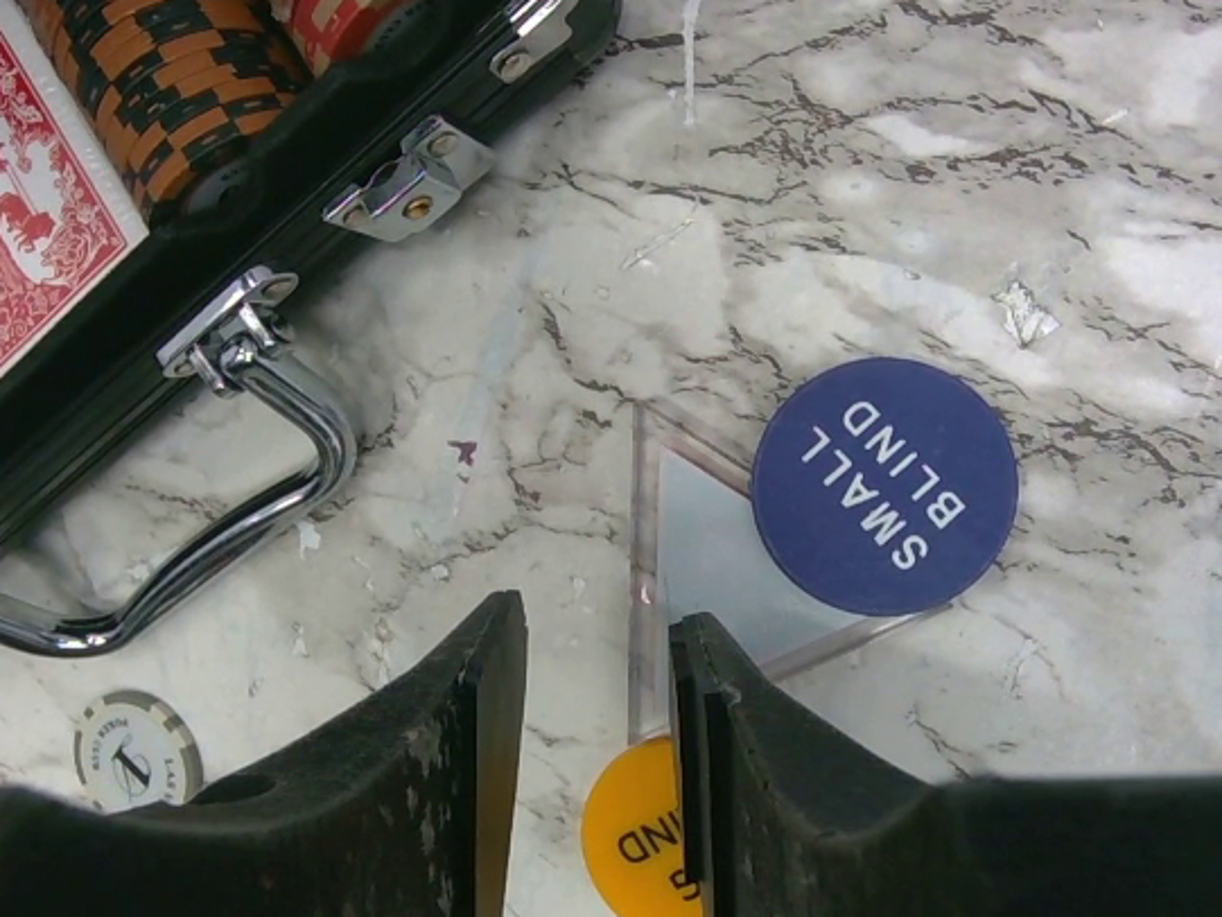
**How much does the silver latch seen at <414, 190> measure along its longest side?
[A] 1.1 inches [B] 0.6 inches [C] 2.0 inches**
A

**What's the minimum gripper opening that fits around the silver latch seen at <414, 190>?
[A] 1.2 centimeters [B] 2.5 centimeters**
A

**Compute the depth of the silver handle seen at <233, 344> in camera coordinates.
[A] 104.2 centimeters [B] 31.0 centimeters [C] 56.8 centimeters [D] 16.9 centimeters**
D

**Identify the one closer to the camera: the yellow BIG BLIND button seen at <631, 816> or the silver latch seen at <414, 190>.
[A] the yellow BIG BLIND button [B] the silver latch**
B

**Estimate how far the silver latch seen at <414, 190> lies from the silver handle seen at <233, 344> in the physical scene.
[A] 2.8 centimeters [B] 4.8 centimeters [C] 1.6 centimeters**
B

